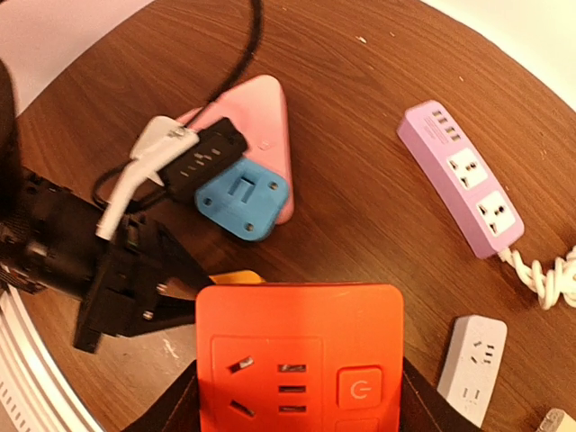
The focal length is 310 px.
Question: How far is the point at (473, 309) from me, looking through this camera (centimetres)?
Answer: 24

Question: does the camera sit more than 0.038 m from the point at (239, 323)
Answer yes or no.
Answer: Yes.

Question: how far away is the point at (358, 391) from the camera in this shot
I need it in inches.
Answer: 3

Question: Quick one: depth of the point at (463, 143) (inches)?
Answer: 10

